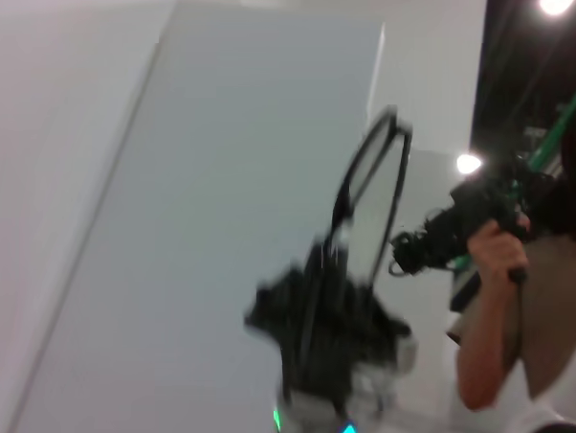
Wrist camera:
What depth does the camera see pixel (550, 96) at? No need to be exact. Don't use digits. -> One hundred sixty-eight inches.
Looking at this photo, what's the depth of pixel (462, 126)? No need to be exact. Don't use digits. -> Seventy-nine inches.
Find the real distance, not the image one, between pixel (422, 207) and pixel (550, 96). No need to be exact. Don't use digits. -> One hundred fourteen inches.
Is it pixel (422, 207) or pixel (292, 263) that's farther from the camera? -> Pixel (422, 207).
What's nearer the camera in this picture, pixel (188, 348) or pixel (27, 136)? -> Pixel (27, 136).
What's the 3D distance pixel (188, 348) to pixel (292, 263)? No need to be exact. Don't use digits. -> Seven inches.
